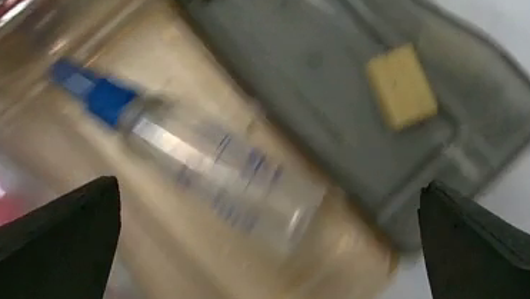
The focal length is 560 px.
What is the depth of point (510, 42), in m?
0.265
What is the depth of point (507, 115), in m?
0.212
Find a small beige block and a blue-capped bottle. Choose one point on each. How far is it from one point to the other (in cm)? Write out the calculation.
Small beige block: at (406, 96), depth ≈ 24.6 cm
Blue-capped bottle: at (266, 199), depth ≈ 24.3 cm
Offset in the image plane ≈ 7.6 cm
Depth offset = 24.6 - 24.3 = 0.3 cm
Total distance = √(offset in the image plane² + depth offset²) = √(7.6² + 0.3²) = 7.6 cm
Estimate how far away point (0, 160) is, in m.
0.251
